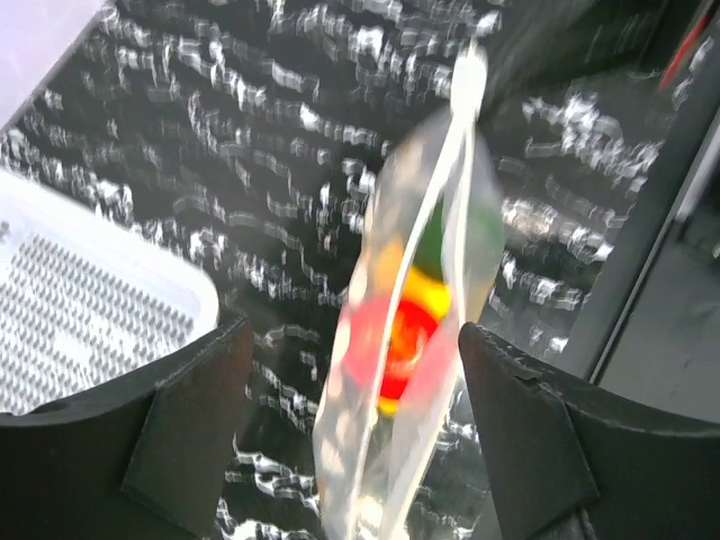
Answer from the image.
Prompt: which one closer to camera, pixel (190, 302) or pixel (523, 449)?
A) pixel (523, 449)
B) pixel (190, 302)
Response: A

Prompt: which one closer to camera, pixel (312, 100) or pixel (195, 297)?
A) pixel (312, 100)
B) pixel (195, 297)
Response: B

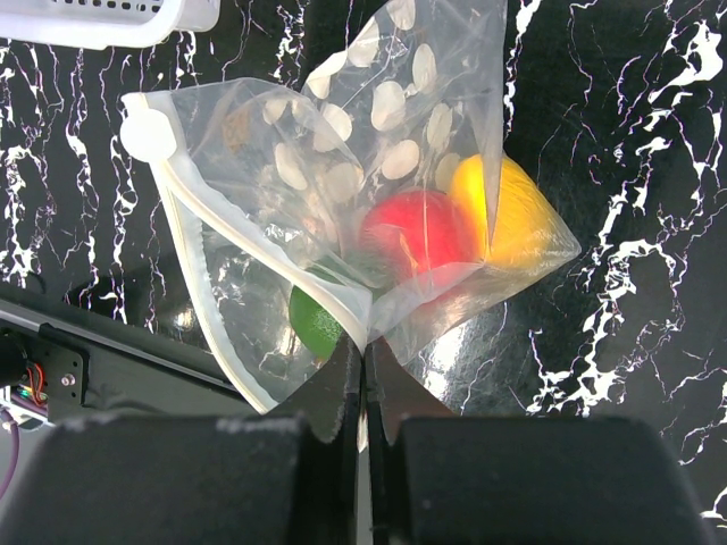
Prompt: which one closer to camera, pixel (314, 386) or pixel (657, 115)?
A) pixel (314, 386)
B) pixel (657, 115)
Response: A

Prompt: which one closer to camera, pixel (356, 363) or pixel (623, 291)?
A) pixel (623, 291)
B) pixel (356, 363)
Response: B

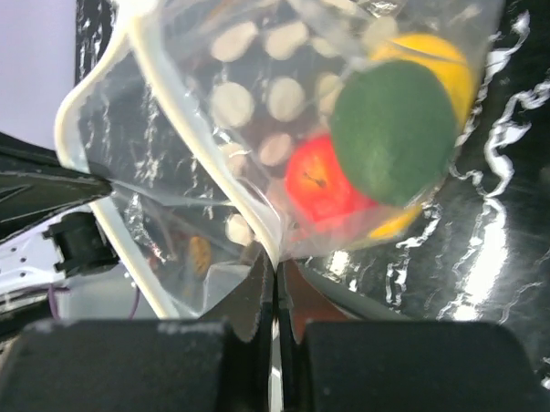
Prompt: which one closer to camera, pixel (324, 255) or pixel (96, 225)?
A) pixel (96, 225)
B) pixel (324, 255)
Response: B

